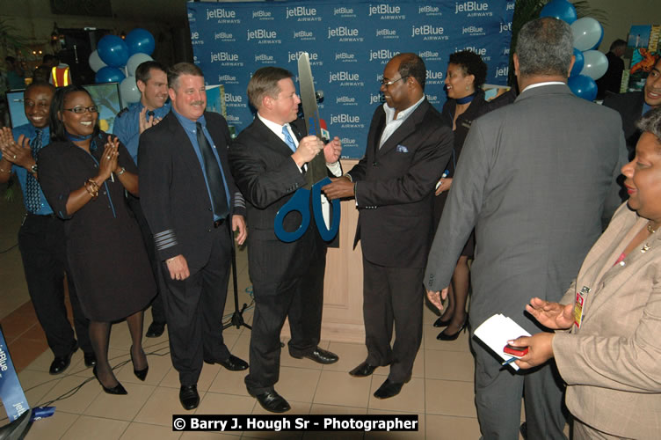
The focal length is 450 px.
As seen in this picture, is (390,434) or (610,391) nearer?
(610,391)

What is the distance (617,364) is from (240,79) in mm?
5759

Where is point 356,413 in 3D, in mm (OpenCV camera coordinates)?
(146, 1087, 2539)

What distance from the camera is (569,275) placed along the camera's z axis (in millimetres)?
1769

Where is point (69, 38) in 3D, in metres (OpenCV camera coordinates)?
(-3.34, -2.32, 5.75)

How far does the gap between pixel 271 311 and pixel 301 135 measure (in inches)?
39.4

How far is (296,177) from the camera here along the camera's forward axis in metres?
2.17

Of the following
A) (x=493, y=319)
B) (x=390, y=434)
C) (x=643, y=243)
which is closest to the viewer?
(x=643, y=243)

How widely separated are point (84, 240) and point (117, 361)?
42.7 inches

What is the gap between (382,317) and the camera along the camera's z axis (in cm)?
270

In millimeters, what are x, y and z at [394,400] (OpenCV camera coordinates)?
(371, 1051, 2623)

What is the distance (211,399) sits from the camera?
2678 mm

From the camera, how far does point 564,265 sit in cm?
175

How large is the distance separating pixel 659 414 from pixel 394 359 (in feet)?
5.19

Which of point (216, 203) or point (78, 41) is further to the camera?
point (78, 41)

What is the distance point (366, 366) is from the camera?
2844 millimetres

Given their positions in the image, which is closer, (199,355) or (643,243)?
(643,243)

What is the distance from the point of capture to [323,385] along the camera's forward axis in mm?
2766

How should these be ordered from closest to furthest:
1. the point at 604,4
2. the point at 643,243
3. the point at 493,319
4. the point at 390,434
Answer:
the point at 643,243
the point at 493,319
the point at 390,434
the point at 604,4

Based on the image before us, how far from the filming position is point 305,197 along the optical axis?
90.6 inches

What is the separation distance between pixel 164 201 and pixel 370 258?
45.1 inches

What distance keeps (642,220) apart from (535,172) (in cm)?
43

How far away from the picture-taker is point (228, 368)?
2.94m
